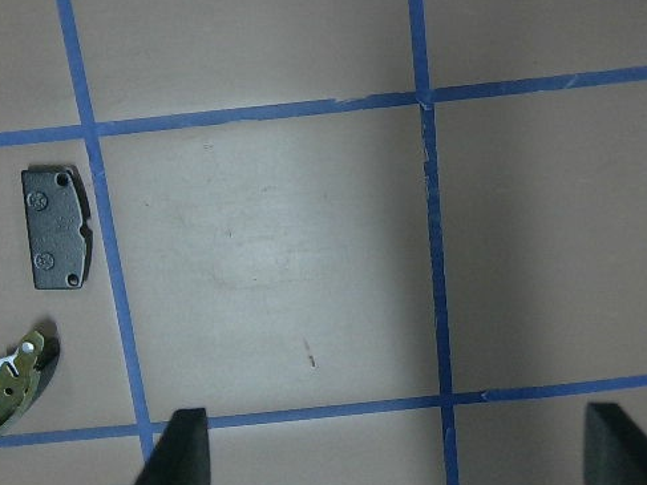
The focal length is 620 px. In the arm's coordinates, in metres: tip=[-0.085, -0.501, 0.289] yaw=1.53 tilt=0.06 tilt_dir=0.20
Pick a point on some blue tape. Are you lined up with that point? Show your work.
Blue tape: at (126, 334)
Spot straight below the gripper: (358, 206)
Gap right in the image ~ -0.179 m
Gap up in the image ~ -0.096 m
Image right, in the arm's axes = (cos(yaw), sin(yaw)) = (cos(1.53), sin(1.53)) = (0.041, 0.999)
Image up, in the arm's axes = (-sin(yaw), cos(yaw)) = (-0.999, 0.041)
Move = gap right * image right + gap up * image up = -0.179 * (0.041, 0.999) + (-0.096) * (-0.999, 0.041) = (0.089, -0.183) m
Goal = tip + move = (-0.085, -0.501) + (0.089, -0.183) = (0.004, -0.684) m
Length of the move = sqrt(0.089**2 + (-0.183)**2) = 0.203 m
Lined up (within 0.02 m)? 0.203 >= 0.02, so no
